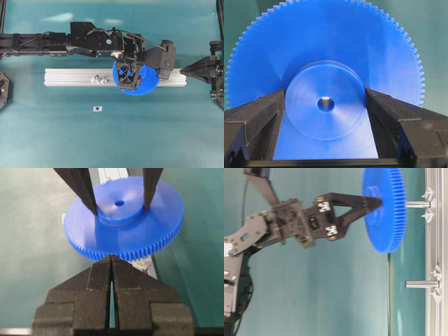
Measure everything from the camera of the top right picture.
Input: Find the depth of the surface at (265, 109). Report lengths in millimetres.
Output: 123
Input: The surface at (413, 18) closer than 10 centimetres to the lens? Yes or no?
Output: No.
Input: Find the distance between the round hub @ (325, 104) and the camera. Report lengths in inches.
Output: 6.7
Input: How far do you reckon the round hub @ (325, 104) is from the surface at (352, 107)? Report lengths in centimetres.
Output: 2.1
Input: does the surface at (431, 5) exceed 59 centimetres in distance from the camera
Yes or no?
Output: No.
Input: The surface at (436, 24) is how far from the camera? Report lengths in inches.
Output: 10.3
